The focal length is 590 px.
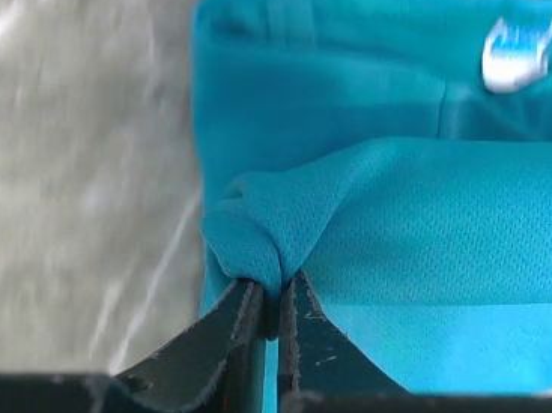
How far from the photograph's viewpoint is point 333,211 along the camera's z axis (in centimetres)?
14.0

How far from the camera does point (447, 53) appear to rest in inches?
7.96

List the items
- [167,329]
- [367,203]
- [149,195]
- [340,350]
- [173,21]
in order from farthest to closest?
[167,329] > [149,195] > [173,21] > [367,203] > [340,350]

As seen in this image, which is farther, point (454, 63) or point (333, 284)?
point (454, 63)

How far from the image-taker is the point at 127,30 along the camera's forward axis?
0.166m

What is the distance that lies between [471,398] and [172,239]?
7.10 inches

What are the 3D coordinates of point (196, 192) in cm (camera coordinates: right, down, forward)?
(-2.7, -0.5, 20.1)

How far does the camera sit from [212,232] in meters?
0.137

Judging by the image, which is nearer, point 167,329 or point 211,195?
point 211,195

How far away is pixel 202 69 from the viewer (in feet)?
0.579

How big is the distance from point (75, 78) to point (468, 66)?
0.132 m

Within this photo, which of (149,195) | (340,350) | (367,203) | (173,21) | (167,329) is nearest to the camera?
(340,350)

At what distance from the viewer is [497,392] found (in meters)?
0.217

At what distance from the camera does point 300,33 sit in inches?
7.16

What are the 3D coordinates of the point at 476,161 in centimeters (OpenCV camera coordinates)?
(5.3, -1.2, 15.2)

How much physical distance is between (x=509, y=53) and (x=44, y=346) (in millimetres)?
197

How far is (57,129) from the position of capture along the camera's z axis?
17.4 centimetres

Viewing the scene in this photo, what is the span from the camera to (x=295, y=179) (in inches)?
5.67

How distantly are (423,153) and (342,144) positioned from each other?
0.152 feet

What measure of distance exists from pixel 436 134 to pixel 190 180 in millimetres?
88

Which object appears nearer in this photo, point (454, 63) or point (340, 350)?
point (340, 350)

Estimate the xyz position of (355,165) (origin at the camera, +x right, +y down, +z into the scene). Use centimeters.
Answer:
(2.0, -1.0, 14.6)

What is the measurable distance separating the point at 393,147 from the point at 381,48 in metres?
0.056
